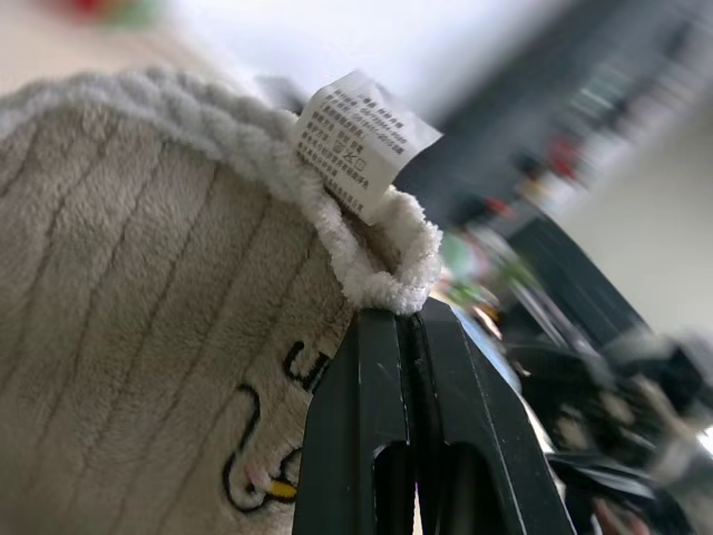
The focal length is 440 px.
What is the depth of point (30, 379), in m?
0.11
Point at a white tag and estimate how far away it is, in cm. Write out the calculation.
Location: (362, 138)
Opposite edges: (308, 102), (397, 173)
Apparent size = √((397 - 308)² + (173 - 102)²) = 114 px
Actual size ≈ 2.4 cm
Distance from the camera = focal length · actual size / apparent size = 440 · 2.4 / 114 = 9.3 cm
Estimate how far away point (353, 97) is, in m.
0.09
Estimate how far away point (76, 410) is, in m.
0.11
